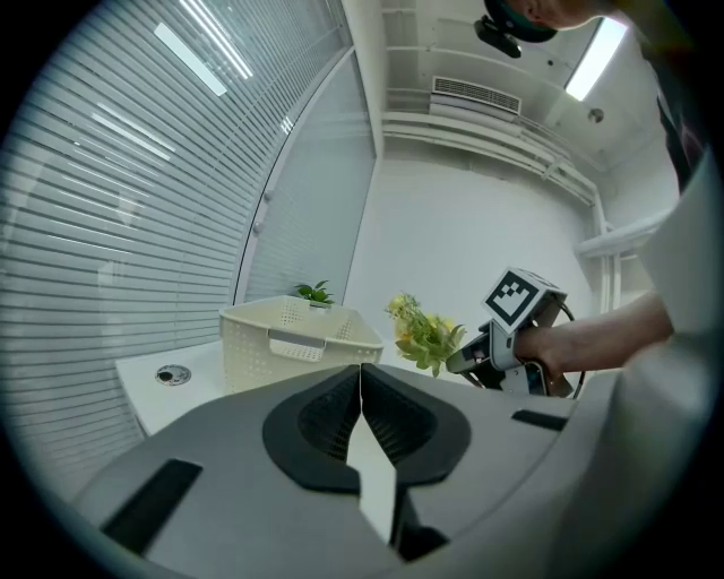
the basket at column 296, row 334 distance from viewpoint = 19.8 centimeters
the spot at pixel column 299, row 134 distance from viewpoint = 49.0 centimeters
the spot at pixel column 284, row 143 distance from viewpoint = 42.8 centimeters
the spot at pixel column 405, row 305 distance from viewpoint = 35.5 centimeters
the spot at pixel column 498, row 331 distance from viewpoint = 16.6 centimeters
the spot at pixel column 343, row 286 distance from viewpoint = 141.4 centimeters
